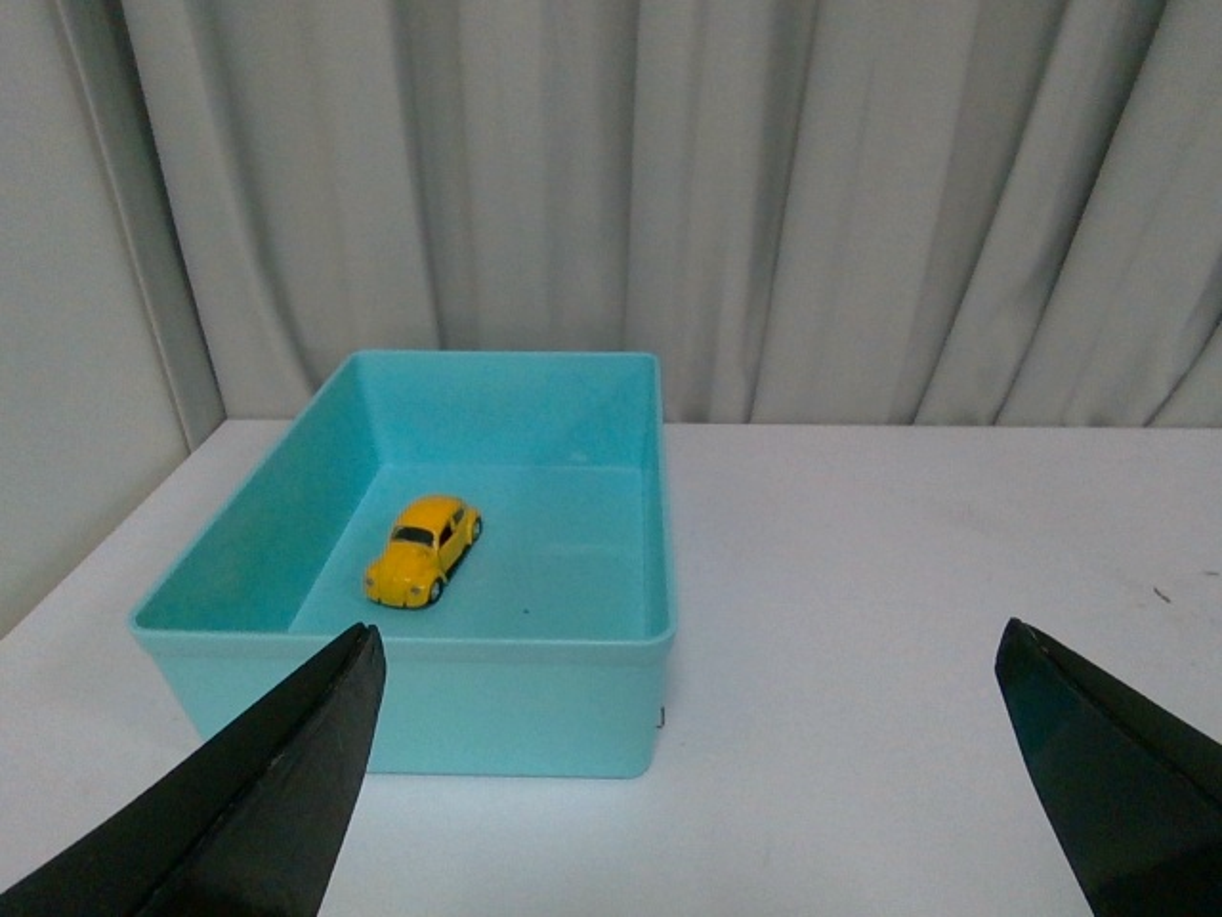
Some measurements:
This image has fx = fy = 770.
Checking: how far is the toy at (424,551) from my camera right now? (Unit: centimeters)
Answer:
Close to 47.2 cm.
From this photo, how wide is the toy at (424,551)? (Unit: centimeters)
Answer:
My estimate is 4.3 cm.
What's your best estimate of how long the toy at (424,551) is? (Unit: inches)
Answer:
That's around 3.2 in.
